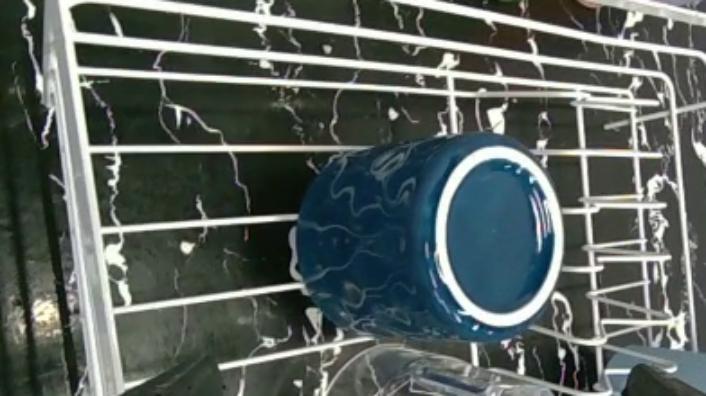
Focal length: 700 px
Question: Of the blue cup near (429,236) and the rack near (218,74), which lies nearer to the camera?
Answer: In the comparison between the blue cup near (429,236) and the rack near (218,74), the closer to the camera is the blue cup.

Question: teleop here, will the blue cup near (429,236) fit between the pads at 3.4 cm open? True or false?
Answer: False.

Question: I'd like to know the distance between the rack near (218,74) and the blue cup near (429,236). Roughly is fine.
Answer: The rack near (218,74) and the blue cup near (429,236) sit about 14 cm from each other.

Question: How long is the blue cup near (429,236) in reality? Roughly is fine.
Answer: In real life, the blue cup near (429,236) is about 11 cm long.

